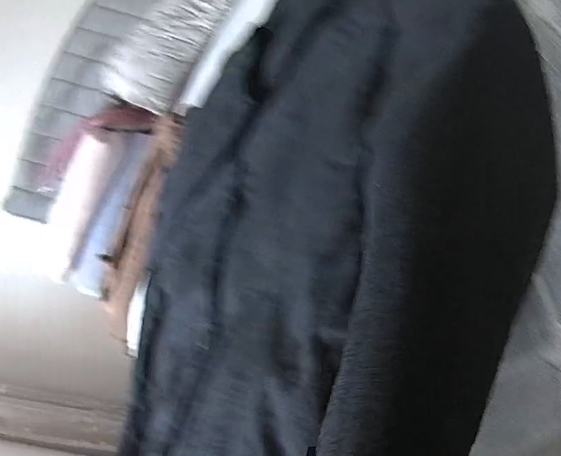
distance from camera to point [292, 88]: 360 mm
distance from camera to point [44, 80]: 1820 mm
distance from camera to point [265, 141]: 378 mm
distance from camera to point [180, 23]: 1514 mm
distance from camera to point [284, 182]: 309 mm
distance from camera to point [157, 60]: 1531 mm
